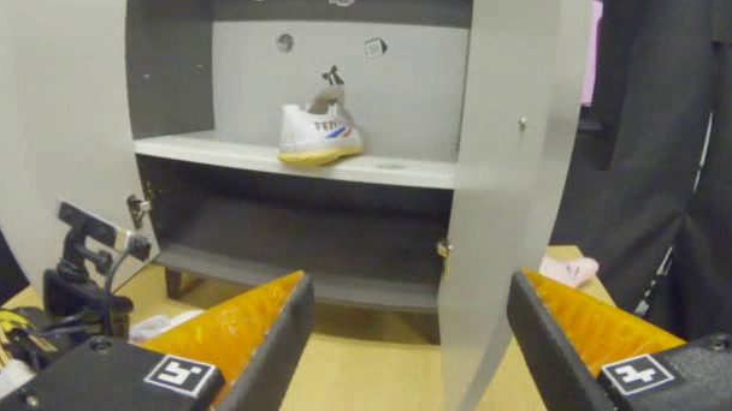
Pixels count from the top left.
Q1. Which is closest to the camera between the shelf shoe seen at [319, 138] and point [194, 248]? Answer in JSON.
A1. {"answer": "shelf shoe seen at [319, 138]"}

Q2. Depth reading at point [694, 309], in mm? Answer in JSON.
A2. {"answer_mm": 833}

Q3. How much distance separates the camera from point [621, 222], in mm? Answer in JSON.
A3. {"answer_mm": 972}

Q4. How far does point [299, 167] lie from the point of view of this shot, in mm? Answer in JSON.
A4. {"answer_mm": 471}

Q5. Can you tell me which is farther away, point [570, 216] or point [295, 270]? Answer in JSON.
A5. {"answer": "point [570, 216]"}

